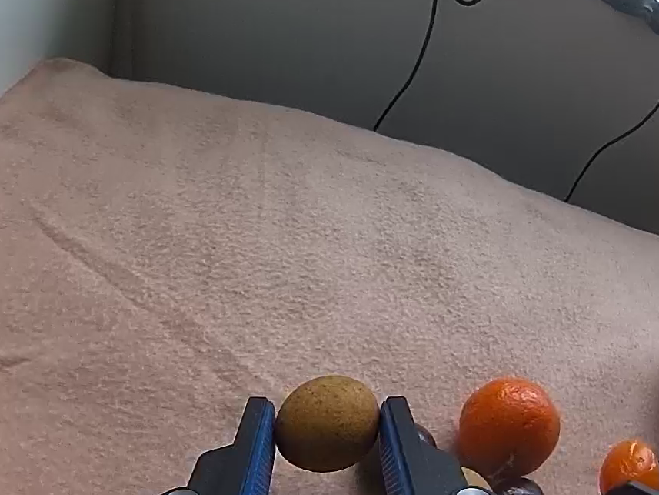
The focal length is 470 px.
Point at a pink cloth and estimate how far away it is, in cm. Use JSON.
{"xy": [116, 262], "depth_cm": 16.7}
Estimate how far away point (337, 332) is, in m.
0.179
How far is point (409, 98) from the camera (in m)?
0.400
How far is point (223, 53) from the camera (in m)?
0.372
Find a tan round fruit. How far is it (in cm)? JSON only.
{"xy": [326, 429], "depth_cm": 10.8}
